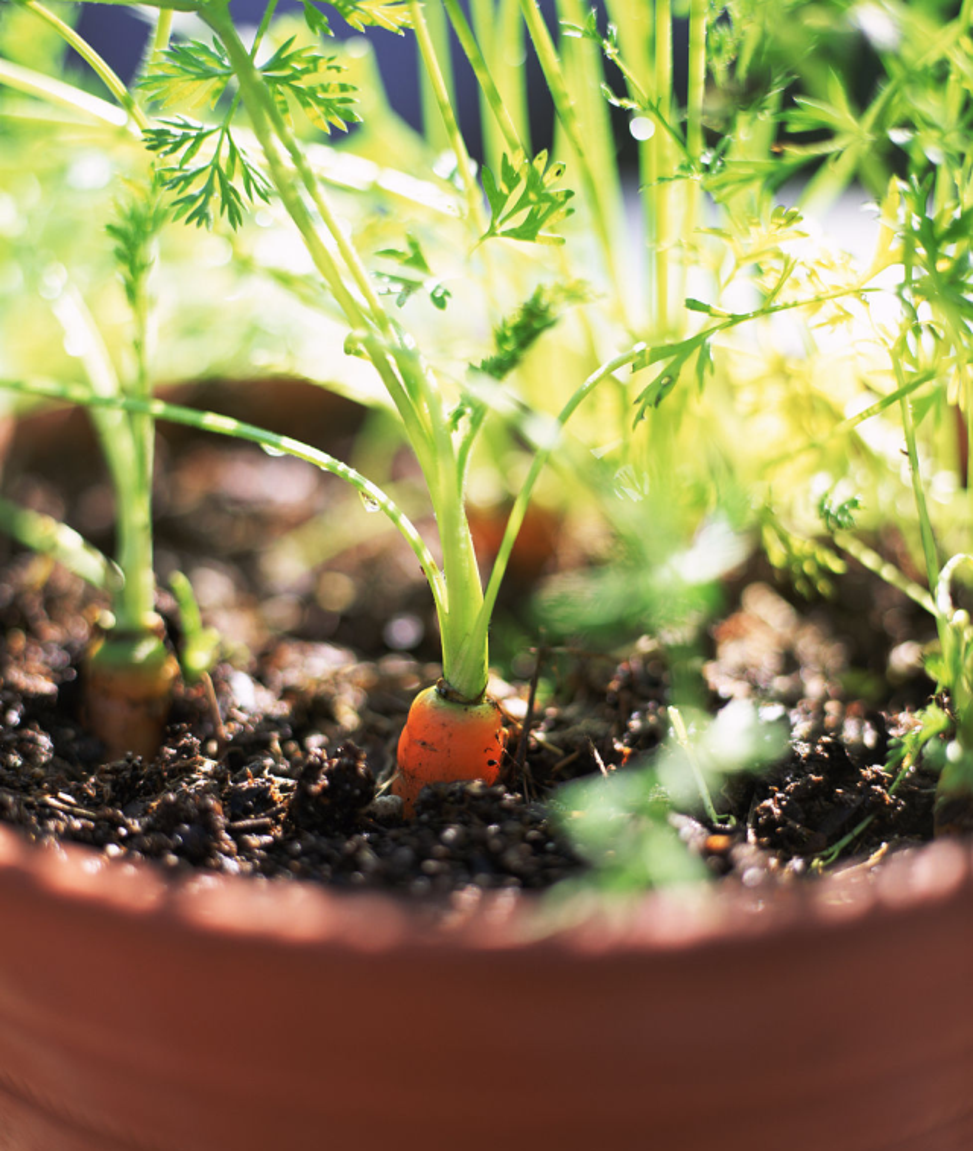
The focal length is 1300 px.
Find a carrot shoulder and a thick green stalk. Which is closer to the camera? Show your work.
Carrot shoulder: pixel (447, 744), depth ~ 28.8 cm
Thick green stalk: pixel (117, 466), depth ~ 35.3 cm
Depths: 28.8 < 35.3
Closer to the camera: carrot shoulder
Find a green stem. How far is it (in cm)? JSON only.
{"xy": [534, 478], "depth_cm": 26.9}
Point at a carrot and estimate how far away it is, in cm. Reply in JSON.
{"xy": [129, 691], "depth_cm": 32.2}
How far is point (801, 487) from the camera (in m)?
0.354
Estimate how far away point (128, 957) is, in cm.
22.2
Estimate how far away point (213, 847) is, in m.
0.271
